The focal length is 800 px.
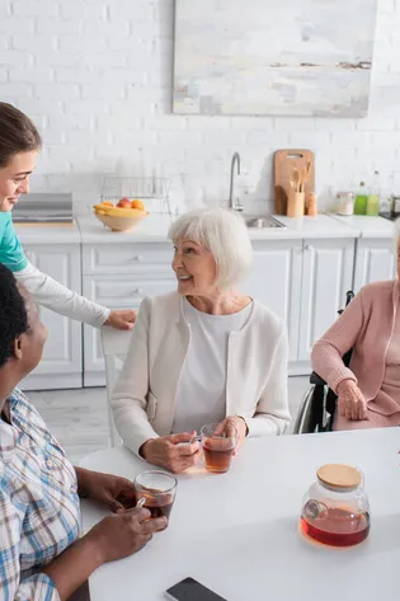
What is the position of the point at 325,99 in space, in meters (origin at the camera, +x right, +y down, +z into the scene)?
(0.70, -1.12, 4.45)

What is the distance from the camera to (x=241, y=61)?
4288 millimetres

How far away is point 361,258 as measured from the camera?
13.7ft

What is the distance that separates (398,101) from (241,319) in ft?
9.57

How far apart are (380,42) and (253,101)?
2.63 feet

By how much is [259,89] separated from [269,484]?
3.04m

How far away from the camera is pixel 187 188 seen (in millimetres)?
4427

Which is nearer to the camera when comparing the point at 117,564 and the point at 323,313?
the point at 117,564

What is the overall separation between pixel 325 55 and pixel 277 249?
1162mm

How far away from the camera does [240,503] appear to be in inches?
65.3

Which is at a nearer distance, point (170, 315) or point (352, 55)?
point (170, 315)

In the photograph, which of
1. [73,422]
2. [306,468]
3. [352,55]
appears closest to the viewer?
[306,468]

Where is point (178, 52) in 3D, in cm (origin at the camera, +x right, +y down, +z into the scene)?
(-11, -130, 419)

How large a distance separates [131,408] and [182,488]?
373 mm

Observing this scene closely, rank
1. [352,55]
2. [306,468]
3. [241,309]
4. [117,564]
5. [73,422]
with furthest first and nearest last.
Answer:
[352,55] → [73,422] → [241,309] → [306,468] → [117,564]

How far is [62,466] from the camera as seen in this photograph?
1538mm

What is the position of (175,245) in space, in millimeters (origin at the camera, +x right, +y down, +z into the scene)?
(-65, -147, 2163)

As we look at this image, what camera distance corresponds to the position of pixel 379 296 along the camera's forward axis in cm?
262

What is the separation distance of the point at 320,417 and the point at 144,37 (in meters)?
2.44

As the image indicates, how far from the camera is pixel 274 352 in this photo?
2.11 m

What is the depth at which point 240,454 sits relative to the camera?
6.11ft

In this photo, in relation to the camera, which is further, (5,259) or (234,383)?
(5,259)

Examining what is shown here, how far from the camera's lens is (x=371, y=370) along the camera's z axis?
8.46ft
